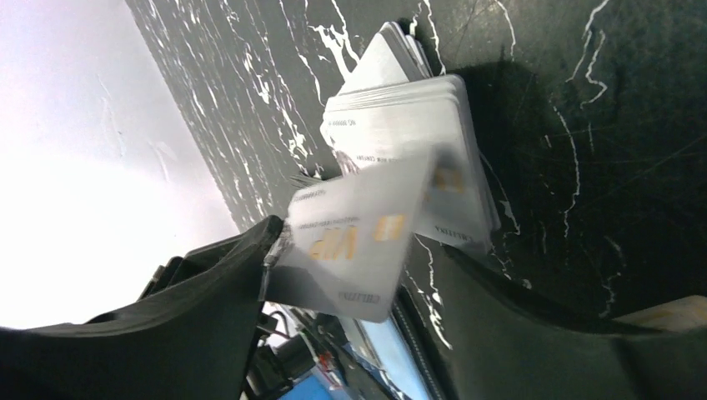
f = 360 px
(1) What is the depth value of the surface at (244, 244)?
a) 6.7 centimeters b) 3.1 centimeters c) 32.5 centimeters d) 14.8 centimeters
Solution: d
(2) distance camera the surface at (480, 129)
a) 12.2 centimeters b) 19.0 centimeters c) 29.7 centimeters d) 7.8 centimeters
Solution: a
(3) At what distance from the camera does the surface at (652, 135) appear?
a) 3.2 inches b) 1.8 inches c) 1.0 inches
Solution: a
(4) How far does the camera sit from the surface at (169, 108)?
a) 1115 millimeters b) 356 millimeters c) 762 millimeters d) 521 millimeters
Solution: c
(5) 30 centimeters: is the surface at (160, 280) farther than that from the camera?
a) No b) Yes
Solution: a
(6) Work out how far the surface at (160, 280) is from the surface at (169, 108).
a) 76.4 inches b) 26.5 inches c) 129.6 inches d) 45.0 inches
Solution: b
